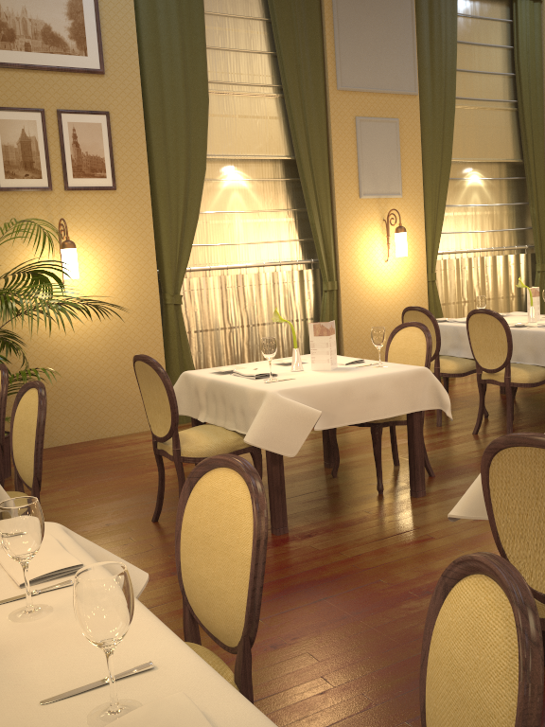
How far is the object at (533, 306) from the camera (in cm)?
691.1
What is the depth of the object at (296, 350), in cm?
479.0
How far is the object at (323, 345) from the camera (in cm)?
476.7
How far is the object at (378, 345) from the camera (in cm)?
476.1
